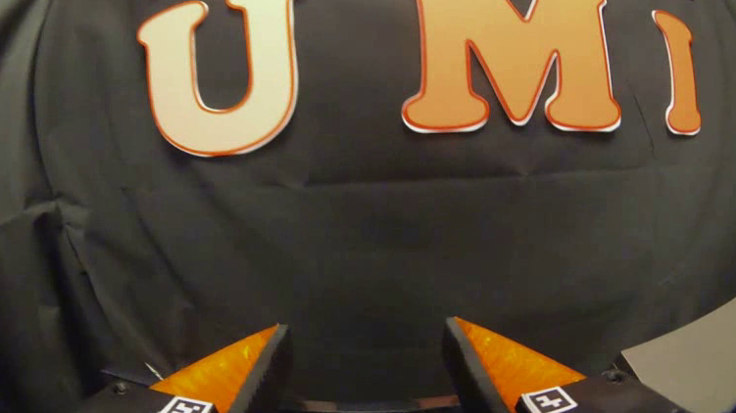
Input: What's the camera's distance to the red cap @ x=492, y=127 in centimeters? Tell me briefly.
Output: I'd need a view that shows the red cap, and this one doesn't.
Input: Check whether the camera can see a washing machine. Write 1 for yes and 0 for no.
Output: 0
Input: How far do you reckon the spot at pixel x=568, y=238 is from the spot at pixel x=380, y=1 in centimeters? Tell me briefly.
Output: Around 53.1 cm.
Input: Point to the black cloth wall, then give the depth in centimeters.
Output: x=356, y=227, 47.7 cm
